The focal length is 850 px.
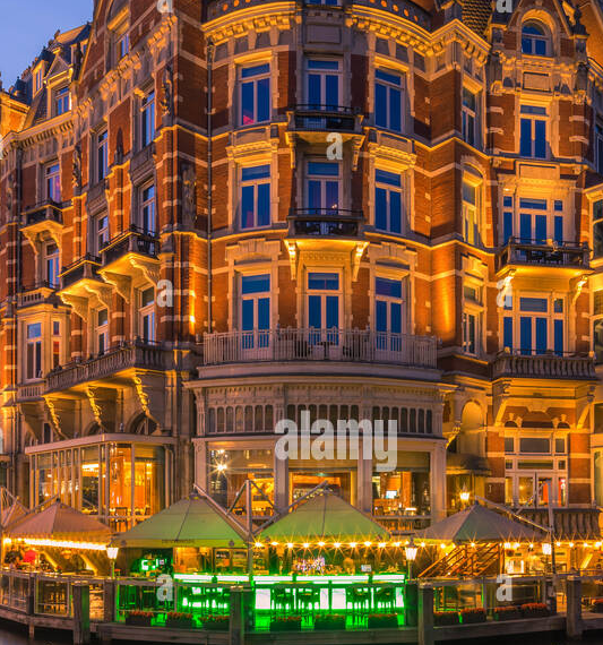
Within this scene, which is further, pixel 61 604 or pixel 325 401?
pixel 325 401

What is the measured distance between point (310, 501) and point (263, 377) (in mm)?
9841

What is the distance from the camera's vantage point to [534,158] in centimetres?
3850

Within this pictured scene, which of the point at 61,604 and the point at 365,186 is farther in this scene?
the point at 365,186

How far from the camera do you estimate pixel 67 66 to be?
46905 millimetres

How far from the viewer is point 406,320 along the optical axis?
109 feet

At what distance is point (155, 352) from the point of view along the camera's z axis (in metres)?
32.8

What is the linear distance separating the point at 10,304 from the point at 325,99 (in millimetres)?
22362

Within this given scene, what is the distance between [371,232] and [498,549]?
1361cm

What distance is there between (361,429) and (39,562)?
12.0 m

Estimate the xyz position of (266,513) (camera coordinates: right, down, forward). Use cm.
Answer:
(-125, 676, 2962)

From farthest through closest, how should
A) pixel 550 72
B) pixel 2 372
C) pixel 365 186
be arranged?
1. pixel 2 372
2. pixel 550 72
3. pixel 365 186

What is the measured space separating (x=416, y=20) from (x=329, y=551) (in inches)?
860

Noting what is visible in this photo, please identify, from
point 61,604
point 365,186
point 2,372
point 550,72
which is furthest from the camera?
point 2,372

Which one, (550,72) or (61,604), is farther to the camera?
(550,72)

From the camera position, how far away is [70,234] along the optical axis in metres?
43.8

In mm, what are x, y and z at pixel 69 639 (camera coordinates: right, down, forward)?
(-6260, 8492, 21996)

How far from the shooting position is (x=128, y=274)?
35.8m

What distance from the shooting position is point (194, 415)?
1288 inches

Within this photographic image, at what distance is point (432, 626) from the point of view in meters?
19.3

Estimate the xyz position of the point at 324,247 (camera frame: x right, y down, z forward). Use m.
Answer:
(0.85, -2.53, 31.92)

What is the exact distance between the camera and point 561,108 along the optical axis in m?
39.5

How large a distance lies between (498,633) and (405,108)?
21.4m
